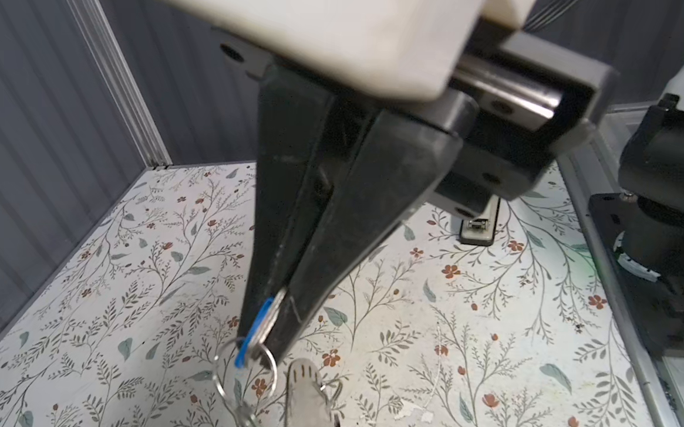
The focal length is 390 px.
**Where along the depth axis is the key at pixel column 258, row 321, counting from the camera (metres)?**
0.113 metres

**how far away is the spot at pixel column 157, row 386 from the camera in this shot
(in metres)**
0.382 metres

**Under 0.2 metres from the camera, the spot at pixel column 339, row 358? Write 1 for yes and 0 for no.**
0

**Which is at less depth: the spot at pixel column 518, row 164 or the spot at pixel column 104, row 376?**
the spot at pixel column 518, row 164

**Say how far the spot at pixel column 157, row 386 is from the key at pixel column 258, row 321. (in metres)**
0.349 metres

